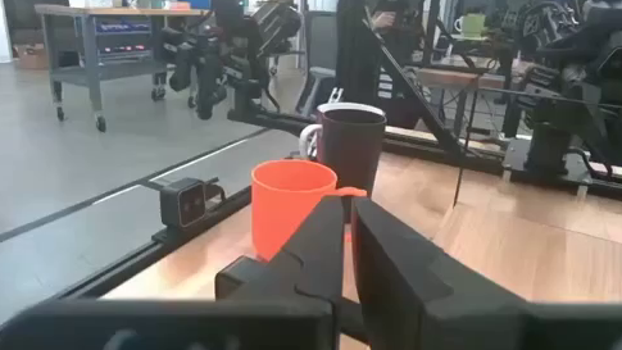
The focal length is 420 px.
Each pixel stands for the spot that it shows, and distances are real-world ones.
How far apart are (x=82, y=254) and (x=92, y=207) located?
46.3 centimetres

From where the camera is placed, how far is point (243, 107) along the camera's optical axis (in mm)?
940

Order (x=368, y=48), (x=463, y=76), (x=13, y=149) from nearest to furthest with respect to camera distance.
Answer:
(x=368, y=48)
(x=463, y=76)
(x=13, y=149)

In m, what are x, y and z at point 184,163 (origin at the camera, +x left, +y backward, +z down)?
(0.868, -2.847, -0.080)

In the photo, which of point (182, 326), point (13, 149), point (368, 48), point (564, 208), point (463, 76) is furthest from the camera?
point (13, 149)

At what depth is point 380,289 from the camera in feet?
0.266

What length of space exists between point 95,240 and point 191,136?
157.0 centimetres

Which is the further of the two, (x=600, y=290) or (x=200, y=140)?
(x=200, y=140)

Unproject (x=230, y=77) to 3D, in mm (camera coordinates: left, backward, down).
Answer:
(162, -829, -195)

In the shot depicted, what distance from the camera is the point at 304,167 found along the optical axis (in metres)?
0.463

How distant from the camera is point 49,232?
1994mm

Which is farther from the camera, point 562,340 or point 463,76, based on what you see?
point 463,76

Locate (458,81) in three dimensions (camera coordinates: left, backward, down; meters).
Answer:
(-0.671, -1.913, -0.428)

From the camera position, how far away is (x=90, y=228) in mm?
2036

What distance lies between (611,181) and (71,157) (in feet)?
10.099

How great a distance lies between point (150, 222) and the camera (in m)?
2.130

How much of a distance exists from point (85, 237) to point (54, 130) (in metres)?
1.904

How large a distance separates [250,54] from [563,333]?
2.788 ft

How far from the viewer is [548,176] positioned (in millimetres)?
700

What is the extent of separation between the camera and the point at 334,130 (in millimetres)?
496

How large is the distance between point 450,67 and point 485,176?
60.54 inches

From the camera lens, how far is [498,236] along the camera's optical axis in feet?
1.429

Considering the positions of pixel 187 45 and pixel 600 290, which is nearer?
pixel 600 290
